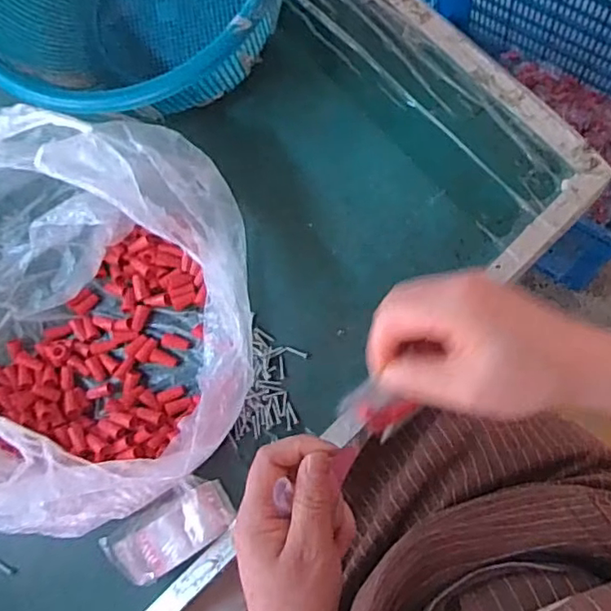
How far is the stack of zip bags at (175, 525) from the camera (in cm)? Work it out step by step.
Edges: (117, 566), (226, 492)
Actual size: about 11.0 cm
Apparent size = sqrt((226 - 117)^2 + (566 - 492)^2) = 132 px
Focal length: about 580 px
Depth = focal length * actual size / apparent size = 580 * 11.0 / 132 = 48.3 cm
